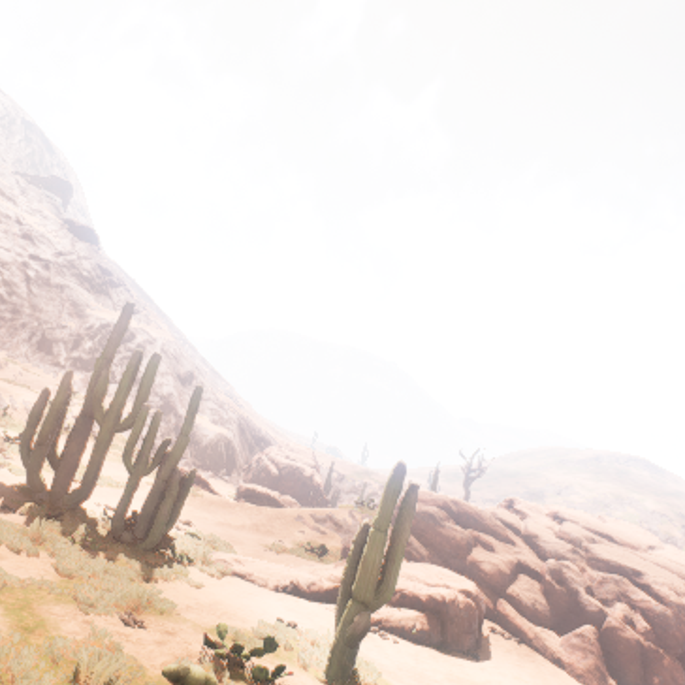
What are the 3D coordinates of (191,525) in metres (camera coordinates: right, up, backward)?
(-5.06, -5.80, -20.28)

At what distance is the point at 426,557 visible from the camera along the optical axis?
22560 millimetres

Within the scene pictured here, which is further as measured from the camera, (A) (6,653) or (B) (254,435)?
(B) (254,435)

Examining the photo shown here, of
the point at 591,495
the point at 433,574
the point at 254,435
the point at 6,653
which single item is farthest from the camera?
the point at 591,495

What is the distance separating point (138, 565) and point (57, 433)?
19.0 feet

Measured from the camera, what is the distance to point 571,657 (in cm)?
1940

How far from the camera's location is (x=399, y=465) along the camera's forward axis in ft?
36.4

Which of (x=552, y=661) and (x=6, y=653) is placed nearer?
(x=6, y=653)

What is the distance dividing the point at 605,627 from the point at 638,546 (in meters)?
6.24

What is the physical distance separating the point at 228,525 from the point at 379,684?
12.3 meters

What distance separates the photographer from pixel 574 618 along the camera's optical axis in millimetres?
20811

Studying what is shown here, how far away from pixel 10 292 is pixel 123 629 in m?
42.4

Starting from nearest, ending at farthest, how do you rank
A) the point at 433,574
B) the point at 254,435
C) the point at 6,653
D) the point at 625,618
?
the point at 6,653 → the point at 433,574 → the point at 625,618 → the point at 254,435

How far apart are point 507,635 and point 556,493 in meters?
62.3

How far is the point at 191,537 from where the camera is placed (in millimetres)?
17967

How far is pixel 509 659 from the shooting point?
17.7 meters

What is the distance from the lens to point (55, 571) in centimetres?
1026

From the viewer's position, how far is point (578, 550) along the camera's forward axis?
23.0 metres

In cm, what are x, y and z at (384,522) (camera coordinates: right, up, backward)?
(62, -291, -1094)

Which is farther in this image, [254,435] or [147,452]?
[254,435]

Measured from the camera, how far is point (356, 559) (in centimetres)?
1127

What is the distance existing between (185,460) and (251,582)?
30.7 metres

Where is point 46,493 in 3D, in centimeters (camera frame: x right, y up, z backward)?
(-769, -382, -1545)
